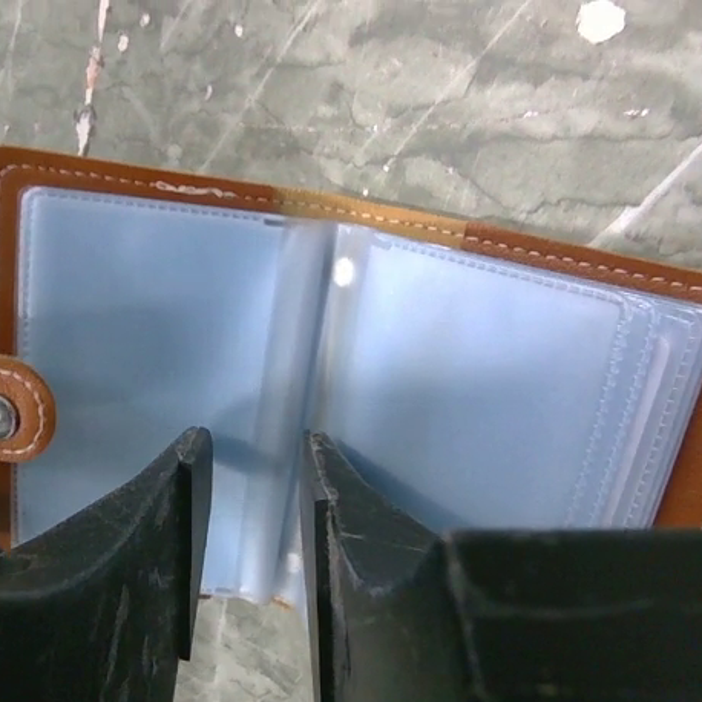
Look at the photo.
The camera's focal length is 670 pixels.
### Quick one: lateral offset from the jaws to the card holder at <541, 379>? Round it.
Close to 2 inches right.

